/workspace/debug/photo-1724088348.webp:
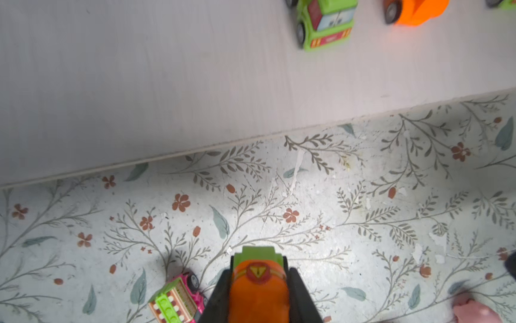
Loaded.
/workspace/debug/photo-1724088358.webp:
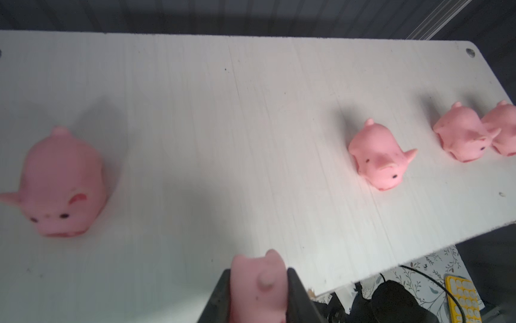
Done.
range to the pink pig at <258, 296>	81 millimetres
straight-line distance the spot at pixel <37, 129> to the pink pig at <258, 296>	154 millimetres
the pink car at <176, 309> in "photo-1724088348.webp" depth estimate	156 millimetres
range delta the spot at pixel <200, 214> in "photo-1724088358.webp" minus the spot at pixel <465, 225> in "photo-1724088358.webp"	-41 millimetres
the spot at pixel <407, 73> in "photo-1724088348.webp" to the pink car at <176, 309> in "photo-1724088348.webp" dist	230 millimetres
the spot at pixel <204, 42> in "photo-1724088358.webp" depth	169 millimetres
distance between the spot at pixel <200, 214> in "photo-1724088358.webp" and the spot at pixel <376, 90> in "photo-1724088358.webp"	192 millimetres
